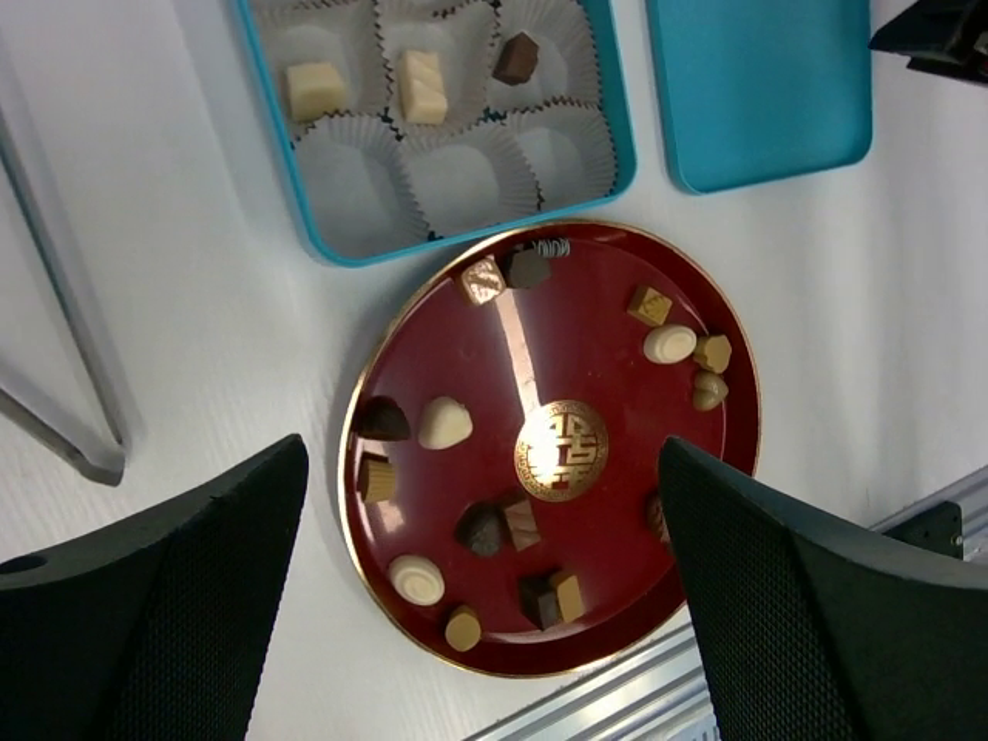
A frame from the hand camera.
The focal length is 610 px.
Q: To approach the gold emblem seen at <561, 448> from its side facing toward the gripper, should you come in from the right or left, in the camera's view?
A: left
Q: If you counted objects on each side of the photo's vertical midline, which side's count, left or right, would leave out the cream cube seen at <317, 88>?
A: right
Q: If this photo were mirrored top-to-bottom, would the cream cube seen at <317, 88> appear on the right or left of the gold emblem?
A: left
